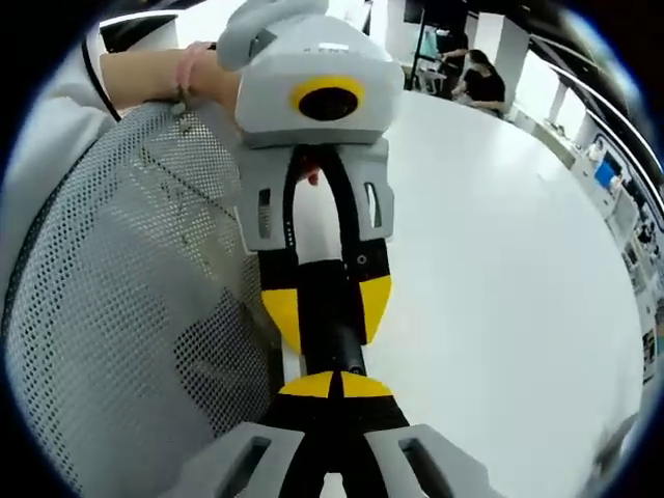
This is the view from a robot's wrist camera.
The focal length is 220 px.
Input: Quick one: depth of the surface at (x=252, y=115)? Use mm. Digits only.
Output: 65
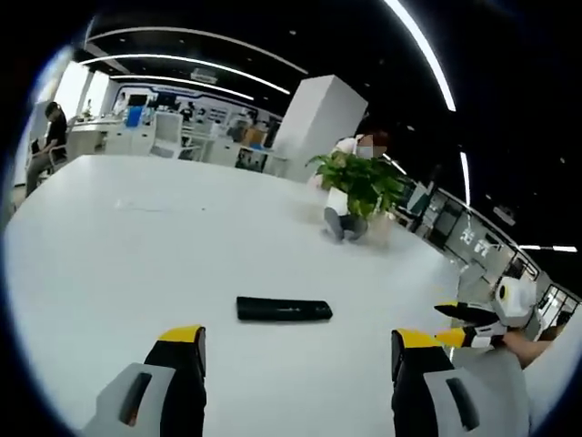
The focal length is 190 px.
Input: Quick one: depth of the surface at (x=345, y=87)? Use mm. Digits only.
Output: 2496
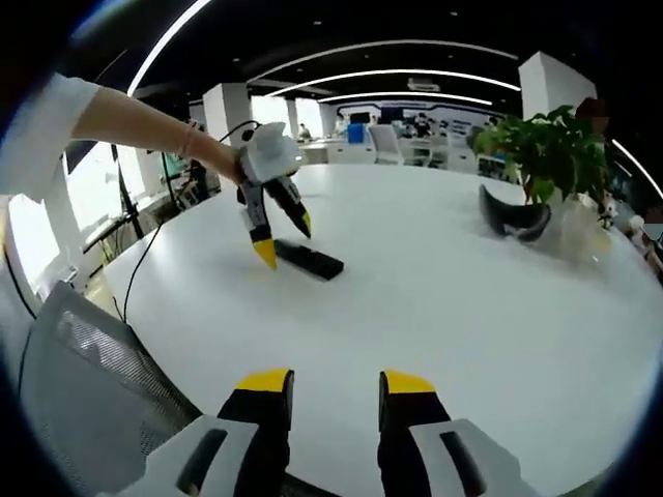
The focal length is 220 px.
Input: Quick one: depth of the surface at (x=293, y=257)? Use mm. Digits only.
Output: 328
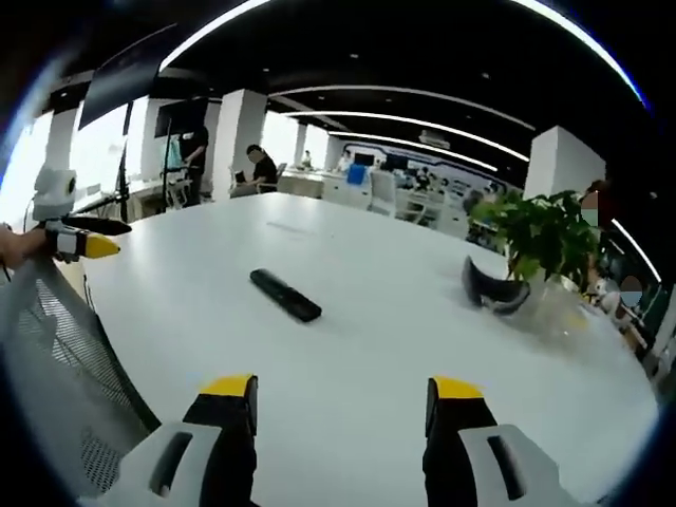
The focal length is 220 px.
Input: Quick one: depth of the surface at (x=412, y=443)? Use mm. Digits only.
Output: 157
